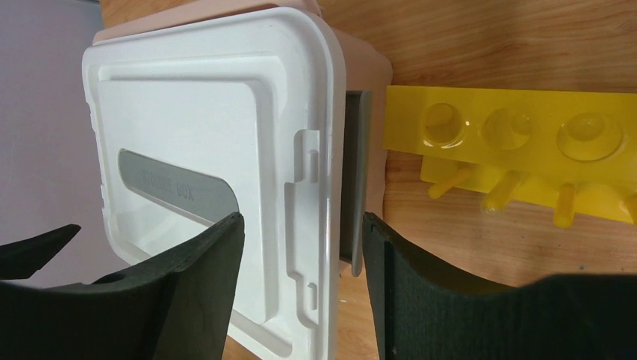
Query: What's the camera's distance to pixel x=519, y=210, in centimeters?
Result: Around 24.1 centimeters.
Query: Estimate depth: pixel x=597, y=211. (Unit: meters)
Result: Approximately 0.202 meters.
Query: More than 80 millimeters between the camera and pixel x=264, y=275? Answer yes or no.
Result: yes
